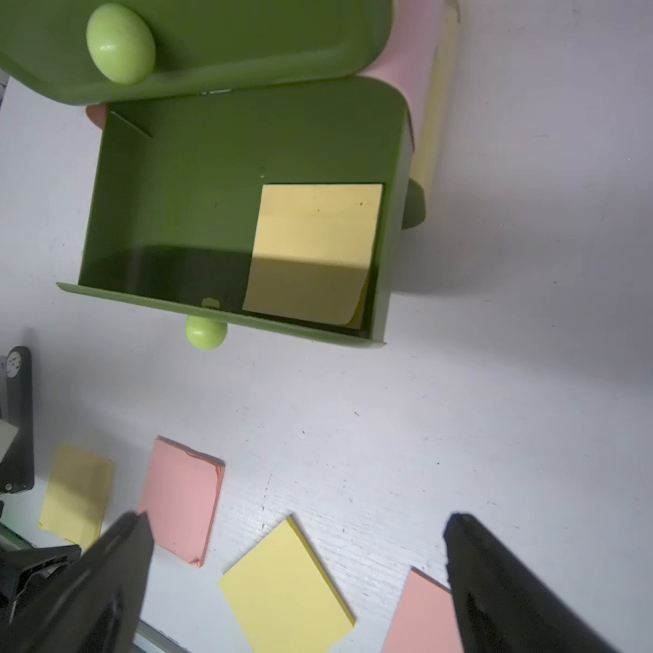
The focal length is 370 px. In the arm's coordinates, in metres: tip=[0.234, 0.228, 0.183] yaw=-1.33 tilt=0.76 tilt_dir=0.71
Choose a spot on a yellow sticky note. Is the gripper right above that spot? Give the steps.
Yellow sticky note: at (294, 615)
Going straight down, the gripper lands at: (389, 453)
Offset right in the image: about -0.071 m
Offset up in the image: about -0.108 m
Image right, in the arm's axes = (cos(yaw), sin(yaw)) = (cos(-1.33), sin(-1.33)) = (0.238, -0.971)
Image up, in the arm's axes = (-sin(yaw), cos(yaw)) = (0.971, 0.238)
Move = offset right * image right + offset up * image up = -0.071 * (0.238, -0.971) + (-0.108) * (0.971, 0.238) = (-0.122, 0.043) m
Target = tip + move = (0.234, 0.228) + (-0.122, 0.043) = (0.112, 0.271) m
Distance to move = sqrt((-0.122)^2 + 0.043^2) = 0.129 m
Lined up (within 0.02 m)? 0.129 >= 0.02, so no
